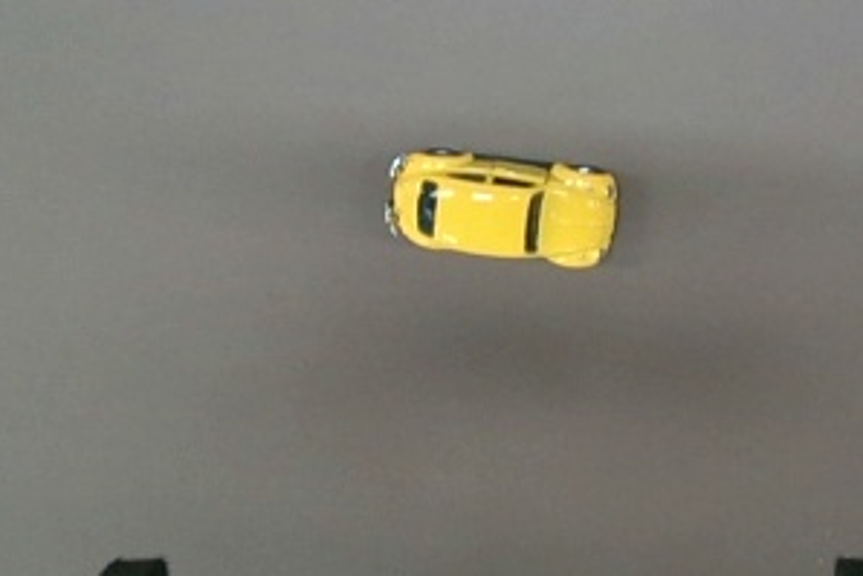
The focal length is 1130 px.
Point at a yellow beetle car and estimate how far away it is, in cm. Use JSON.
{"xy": [456, 201], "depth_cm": 51.6}
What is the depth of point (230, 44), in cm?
53.9
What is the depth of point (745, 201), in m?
0.549
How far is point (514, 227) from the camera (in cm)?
51.7
